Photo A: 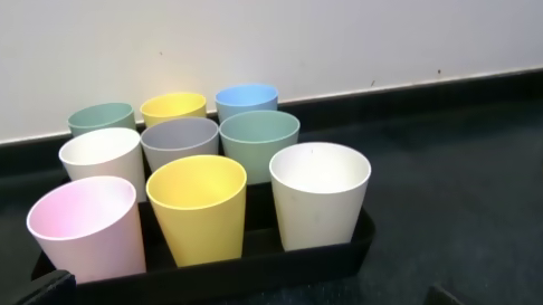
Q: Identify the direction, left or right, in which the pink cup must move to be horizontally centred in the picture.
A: right
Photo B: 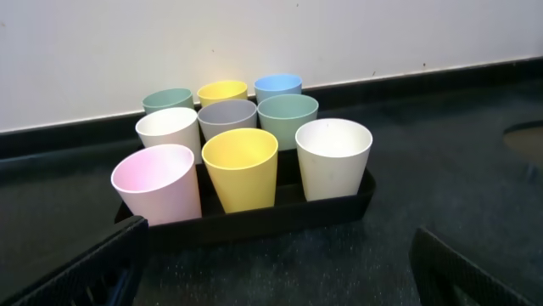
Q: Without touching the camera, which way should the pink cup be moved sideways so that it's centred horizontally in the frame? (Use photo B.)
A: right
